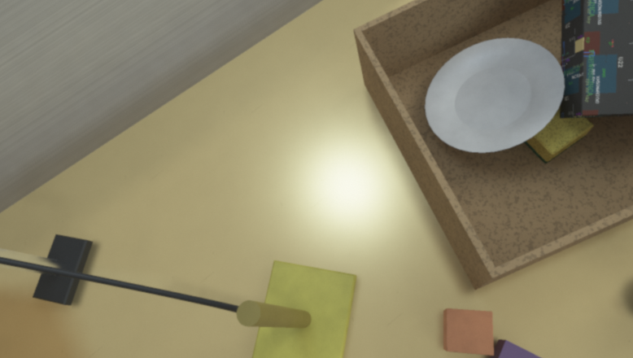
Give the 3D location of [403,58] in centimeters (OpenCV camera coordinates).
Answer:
(11.3, -15.7, 57.4)

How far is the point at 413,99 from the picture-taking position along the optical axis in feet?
1.911

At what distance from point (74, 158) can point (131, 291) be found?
0.327 m

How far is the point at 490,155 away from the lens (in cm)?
53.7

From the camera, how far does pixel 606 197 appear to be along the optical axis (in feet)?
1.623

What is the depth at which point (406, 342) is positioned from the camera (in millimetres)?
493

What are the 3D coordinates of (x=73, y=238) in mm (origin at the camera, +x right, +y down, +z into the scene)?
(-328, 81, 607)

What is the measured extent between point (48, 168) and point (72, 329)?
1.046ft

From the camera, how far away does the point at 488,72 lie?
542 mm

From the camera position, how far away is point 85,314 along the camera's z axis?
22.99 inches

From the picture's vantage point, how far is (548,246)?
383 millimetres

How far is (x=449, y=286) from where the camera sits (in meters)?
0.502

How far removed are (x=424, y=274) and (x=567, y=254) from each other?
6.22 inches

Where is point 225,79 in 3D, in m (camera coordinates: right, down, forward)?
(-0.133, -0.147, 0.659)

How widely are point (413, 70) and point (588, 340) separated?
377mm

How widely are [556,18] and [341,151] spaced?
33.3 centimetres

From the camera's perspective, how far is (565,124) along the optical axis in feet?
1.635
